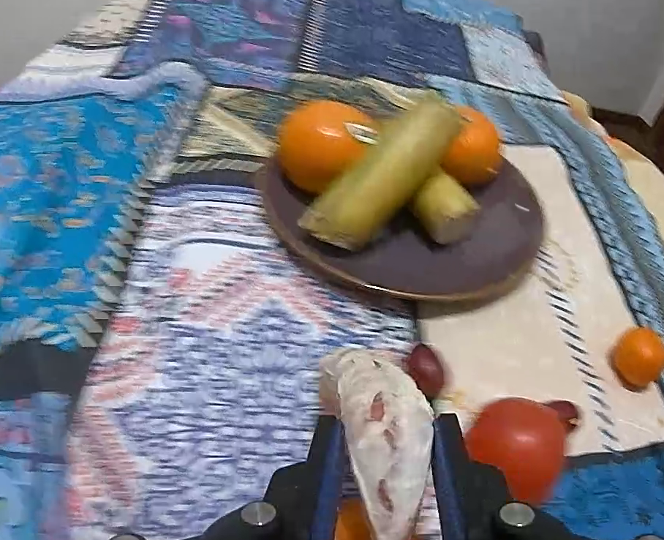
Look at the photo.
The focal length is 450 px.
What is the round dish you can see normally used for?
It is normally used for holding or serving food.
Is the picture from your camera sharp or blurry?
The picture is rather blurry, with soft edges and smeared detail.
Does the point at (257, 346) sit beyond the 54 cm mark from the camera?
Nope.
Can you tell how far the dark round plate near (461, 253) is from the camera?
27.5 cm.
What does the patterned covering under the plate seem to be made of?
It seems to be made of fabric.
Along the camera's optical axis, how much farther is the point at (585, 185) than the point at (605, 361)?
12.1 cm.
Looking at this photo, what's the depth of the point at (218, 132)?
34.2 cm.
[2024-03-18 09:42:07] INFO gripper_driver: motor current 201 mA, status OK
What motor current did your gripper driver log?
The logged motor current was 201 mA.
